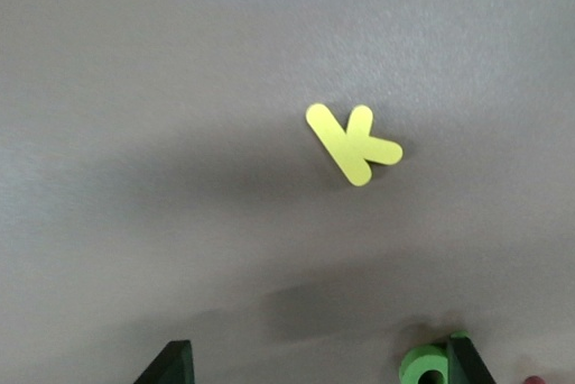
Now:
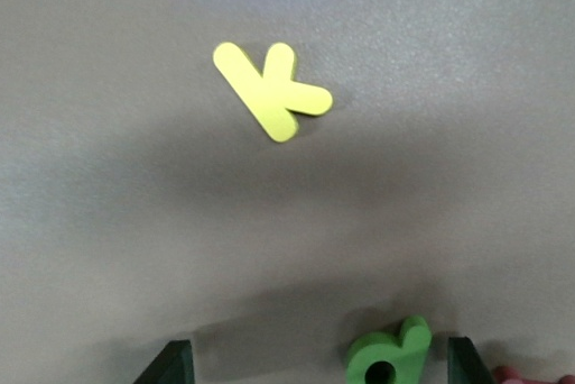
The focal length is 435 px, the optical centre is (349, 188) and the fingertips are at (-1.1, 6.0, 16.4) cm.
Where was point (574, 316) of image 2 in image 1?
out of view
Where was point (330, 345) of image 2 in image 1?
[388, 355]
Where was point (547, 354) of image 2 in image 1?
[571, 367]
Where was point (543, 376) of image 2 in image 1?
out of view
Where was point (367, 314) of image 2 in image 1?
[420, 330]
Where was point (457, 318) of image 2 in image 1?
[496, 334]
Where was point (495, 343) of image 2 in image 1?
[527, 356]
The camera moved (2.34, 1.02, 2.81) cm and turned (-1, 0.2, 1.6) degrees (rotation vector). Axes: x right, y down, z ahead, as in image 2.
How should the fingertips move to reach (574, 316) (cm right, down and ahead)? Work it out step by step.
Match in image 1: out of view, so can't triangulate
Depth ~ 14.6 cm
Right of the camera = (x - centre x) * depth / focal length = (574 - 349) * 14.6 / 435 = 7.6 cm
Down from the camera = (y - centre y) * depth / focal length = (316 - 188) * 14.6 / 435 = 4.3 cm
From the fingertips = (right, down, depth) - fingertips = (7.6, 4.3, 14.6) - (-1.1, 6.0, 16.4) = (8.7, -1.7, -1.8) cm
Would closing now pinch that exact spot? no
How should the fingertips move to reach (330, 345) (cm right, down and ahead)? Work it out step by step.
Match in image 1: (388, 355)
Lens distortion: small
With the camera's turn undone = (388, 355) rotated by (1, -0.2, -1.6) degrees = (391, 345)
Parallax in x = 391 - 330 = 61 px
Pixels from centre = 391 - 349 = 42 px
Depth = (focal length * move right - pixels from centre * move ahead) / parallax = (435 * 2.34 - 42 * 2.81) / 61 = (1017.9 - 118.02) / 61 = 899.88 / 61 = 14.8 cm
Right of the camera = (x - centre x) * depth / focal length = (330 - 349) * 14.8 / 435 = -0.6 cm
Down from the camera = (y - centre y) * depth / focal length = (345 - 188) * 14.8 / 435 = 5.3 cm
From the fingertips = (right, down, depth) - fingertips = (-0.6, 5.3, 14.8) - (-1.1, 6.0, 16.4) = (0.5, -0.7, -1.6) cm
Would closing now pinch that exact spot? yes
